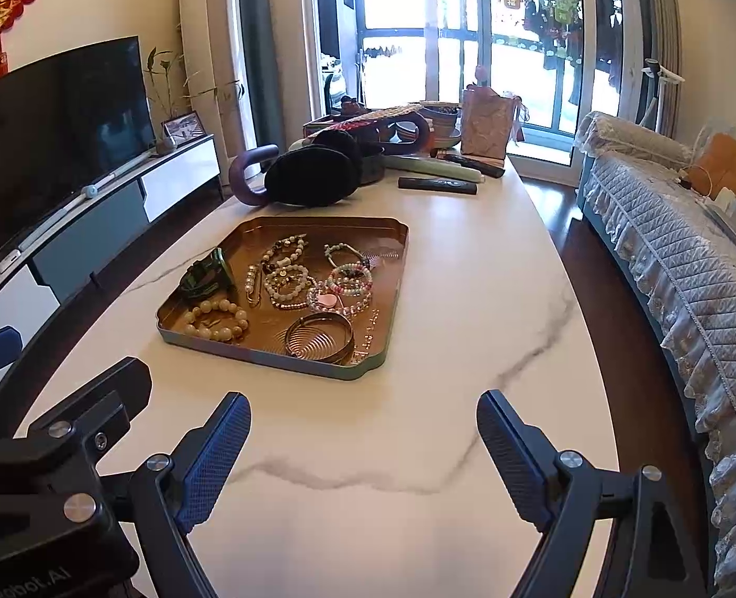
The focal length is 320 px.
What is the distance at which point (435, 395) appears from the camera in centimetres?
24.2

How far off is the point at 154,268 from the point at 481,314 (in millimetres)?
447

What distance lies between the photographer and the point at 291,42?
155.8 centimetres

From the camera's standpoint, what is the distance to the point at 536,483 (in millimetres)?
64

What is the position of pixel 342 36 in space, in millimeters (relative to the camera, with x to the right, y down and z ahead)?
(-222, -2436, 2257)

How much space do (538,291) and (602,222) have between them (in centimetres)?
115.1

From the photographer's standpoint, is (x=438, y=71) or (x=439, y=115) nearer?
(x=439, y=115)

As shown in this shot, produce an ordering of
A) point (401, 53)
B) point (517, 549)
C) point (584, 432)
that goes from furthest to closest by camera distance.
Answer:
point (401, 53) > point (584, 432) > point (517, 549)

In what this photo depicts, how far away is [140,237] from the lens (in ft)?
4.23

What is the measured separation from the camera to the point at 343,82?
250.2cm

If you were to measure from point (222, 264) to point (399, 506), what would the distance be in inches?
11.53

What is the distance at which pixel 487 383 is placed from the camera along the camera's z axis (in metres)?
0.25

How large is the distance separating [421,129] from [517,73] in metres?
2.01

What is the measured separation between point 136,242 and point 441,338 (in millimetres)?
1603

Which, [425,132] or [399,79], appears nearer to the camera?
[425,132]

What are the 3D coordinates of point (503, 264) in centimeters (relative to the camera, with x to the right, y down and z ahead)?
(17.0, -4.4, 37.7)

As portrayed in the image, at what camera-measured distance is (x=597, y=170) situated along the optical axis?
3.653 feet

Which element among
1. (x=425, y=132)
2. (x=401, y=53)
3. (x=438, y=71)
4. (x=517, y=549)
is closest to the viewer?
(x=517, y=549)

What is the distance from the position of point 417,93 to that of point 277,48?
186.3cm

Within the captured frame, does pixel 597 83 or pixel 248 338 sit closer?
pixel 248 338

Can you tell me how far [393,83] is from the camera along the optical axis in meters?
2.94

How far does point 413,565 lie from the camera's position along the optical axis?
0.14m

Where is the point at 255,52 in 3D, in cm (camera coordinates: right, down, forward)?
(-70.5, -156.8, 150.9)
